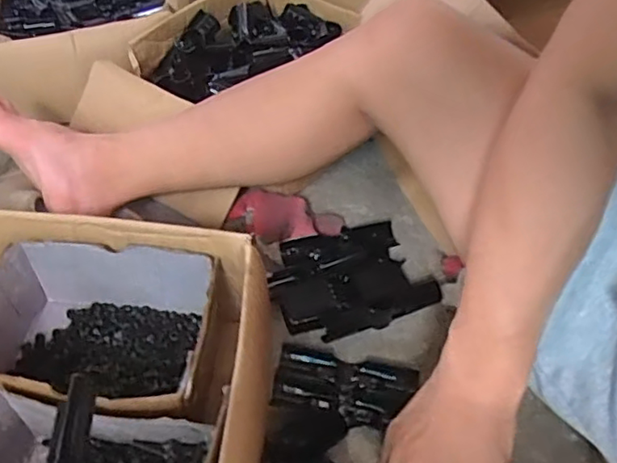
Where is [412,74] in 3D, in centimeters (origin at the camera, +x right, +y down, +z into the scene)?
(8.9, -13.9, 53.1)

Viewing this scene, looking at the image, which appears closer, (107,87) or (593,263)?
(593,263)

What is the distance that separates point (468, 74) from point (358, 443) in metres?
0.33

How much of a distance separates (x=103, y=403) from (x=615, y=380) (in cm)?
37.1

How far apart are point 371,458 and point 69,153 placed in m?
0.43

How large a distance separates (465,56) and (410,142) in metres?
0.09

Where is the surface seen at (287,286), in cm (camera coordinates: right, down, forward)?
(-2.5, 5.6, 64.4)

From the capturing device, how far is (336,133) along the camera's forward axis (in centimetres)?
58.4

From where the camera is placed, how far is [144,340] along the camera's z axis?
59.7 cm

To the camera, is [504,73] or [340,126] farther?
[340,126]

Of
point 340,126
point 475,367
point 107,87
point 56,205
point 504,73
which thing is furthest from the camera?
point 107,87

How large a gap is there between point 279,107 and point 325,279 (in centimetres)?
19.4

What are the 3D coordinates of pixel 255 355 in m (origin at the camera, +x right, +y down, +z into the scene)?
(-0.043, 0.094, 0.472)

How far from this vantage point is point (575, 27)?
40.5 cm

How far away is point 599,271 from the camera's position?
1.625ft

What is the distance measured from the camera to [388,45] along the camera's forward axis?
54.1 centimetres

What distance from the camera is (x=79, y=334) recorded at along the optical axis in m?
0.59

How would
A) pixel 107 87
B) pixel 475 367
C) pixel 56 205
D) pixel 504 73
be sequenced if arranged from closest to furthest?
1. pixel 475 367
2. pixel 504 73
3. pixel 56 205
4. pixel 107 87

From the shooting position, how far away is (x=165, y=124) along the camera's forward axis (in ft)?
2.10

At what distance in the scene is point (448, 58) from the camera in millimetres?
527

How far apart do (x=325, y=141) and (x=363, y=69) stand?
0.08 metres

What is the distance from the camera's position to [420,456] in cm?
46.7

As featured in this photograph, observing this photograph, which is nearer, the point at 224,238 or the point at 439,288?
the point at 224,238
